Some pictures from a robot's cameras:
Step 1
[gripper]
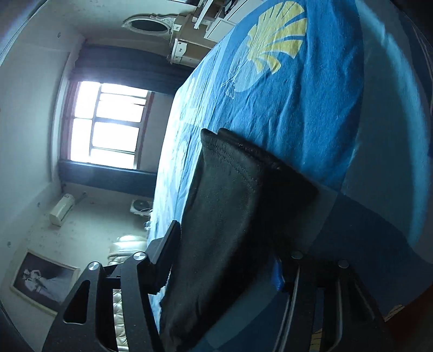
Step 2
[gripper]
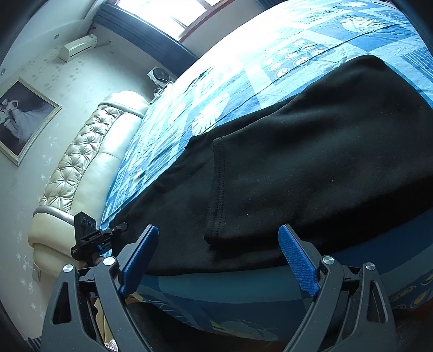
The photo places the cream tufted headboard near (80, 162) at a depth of 990 mm.
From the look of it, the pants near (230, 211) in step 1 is 118 mm from the camera.
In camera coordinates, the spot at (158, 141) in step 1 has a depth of 3001 mm.
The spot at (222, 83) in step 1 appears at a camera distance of 212 mm.
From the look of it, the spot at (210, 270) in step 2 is 155 mm from the camera.
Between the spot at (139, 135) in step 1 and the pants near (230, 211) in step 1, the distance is 3312 mm.
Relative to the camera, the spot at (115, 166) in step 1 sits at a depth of 2815 mm.
